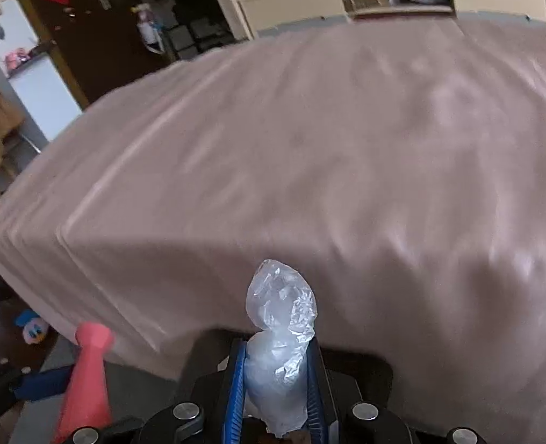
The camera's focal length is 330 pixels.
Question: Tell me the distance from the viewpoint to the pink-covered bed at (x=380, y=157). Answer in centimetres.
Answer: 18.1 centimetres from the camera.

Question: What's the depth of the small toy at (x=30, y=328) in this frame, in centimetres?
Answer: I'd estimate 71.0 centimetres.

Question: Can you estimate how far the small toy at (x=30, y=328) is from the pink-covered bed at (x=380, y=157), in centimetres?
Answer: Just about 96.5 centimetres.

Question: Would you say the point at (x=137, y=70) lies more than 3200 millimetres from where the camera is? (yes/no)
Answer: No

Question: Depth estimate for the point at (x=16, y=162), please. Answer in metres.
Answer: Somewhere near 1.637 metres.

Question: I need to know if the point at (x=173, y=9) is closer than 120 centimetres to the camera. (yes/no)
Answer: No

